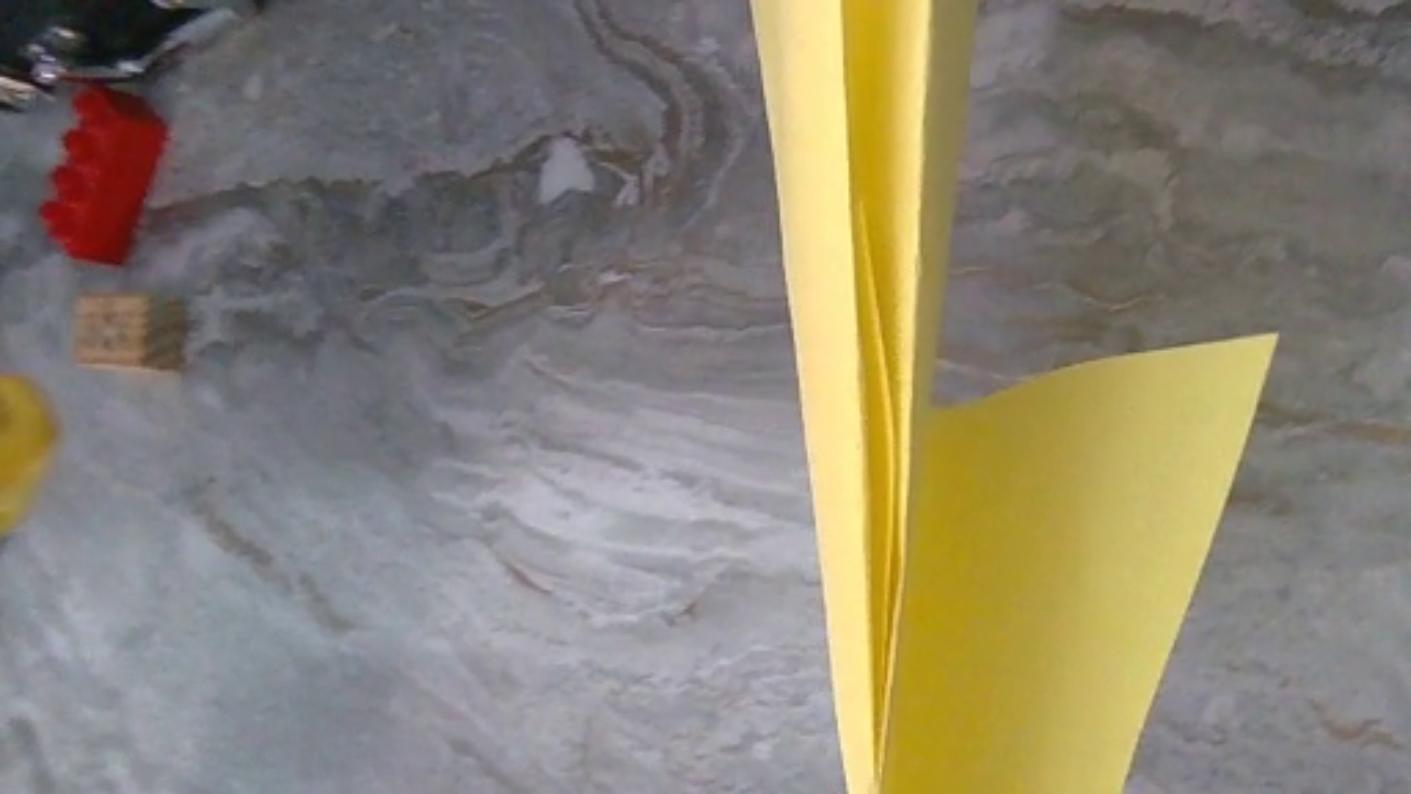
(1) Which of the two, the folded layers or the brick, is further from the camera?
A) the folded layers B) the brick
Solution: B
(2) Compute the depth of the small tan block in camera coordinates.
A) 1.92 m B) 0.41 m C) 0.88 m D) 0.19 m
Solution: B
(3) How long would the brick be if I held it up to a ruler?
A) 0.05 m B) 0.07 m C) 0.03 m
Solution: B
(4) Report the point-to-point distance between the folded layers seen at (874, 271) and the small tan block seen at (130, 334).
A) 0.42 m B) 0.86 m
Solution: A
